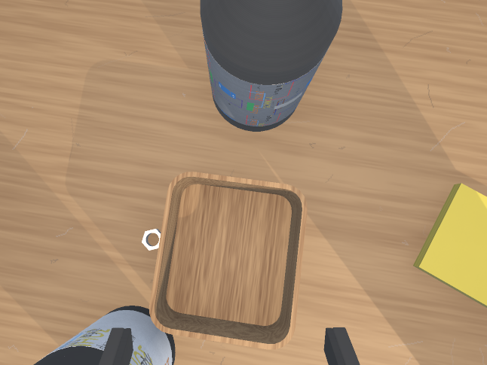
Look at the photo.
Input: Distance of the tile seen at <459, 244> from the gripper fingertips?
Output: 19.1 cm
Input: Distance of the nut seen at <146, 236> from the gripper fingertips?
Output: 13.8 cm
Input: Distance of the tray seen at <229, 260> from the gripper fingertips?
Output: 12.7 cm
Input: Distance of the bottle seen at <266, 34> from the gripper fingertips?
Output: 11.5 cm
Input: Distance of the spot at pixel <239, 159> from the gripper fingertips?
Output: 15.4 cm
